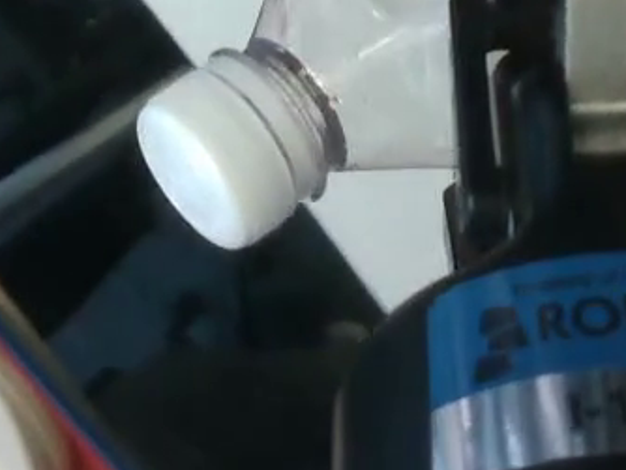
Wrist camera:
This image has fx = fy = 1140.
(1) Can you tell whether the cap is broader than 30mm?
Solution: yes
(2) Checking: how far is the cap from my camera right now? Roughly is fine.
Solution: 265mm
